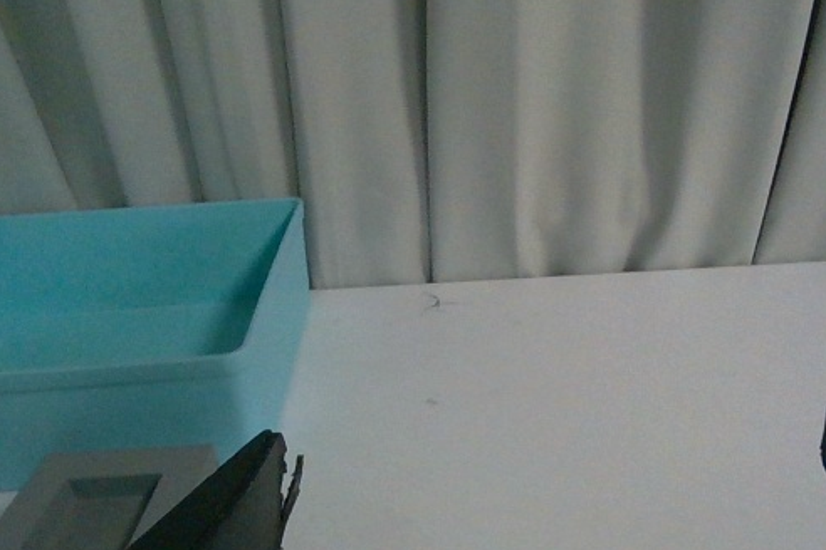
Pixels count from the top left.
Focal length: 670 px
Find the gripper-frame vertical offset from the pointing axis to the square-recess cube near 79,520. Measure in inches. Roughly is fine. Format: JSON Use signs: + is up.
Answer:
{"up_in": -8}
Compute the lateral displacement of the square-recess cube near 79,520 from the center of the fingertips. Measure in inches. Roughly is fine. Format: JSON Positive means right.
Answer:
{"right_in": -8}
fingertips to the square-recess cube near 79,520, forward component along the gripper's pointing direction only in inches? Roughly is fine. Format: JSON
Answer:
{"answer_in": 6}
